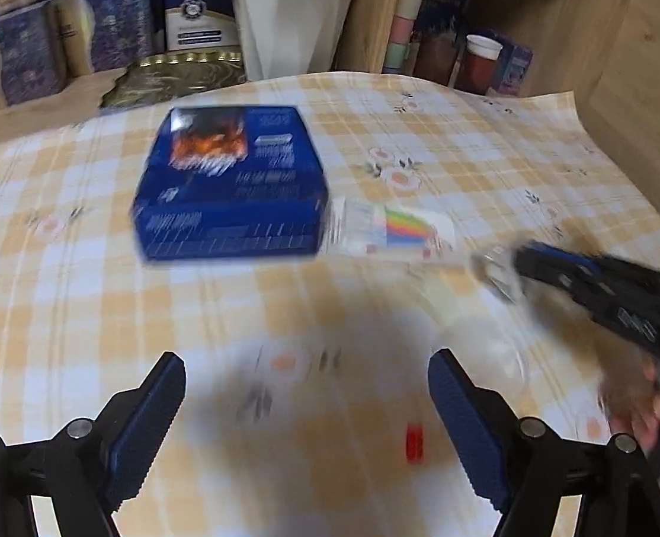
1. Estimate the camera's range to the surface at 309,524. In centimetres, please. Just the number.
14.7
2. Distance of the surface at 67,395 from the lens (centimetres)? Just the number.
15.9
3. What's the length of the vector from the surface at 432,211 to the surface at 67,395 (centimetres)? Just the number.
30.3
